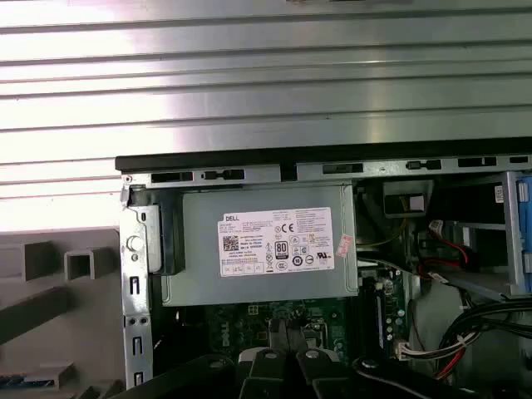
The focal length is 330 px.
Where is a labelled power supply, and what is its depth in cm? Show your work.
Position in the image: (258, 248)
Endpoints: (183, 248), (340, 239)
Size in the image = √((340 - 183)² + (248 - 239)²) = 157 px
True size ≈ 10.6 cm
Depth = focal length × true size / size in the image = 330 × 10.6 / 157 = 22.3 cm
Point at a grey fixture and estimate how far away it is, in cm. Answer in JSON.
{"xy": [50, 282], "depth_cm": 36.7}
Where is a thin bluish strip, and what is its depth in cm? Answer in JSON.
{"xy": [17, 381], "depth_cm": 34.8}
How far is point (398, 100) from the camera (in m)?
0.390
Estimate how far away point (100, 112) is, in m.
0.381
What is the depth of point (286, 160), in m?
0.214
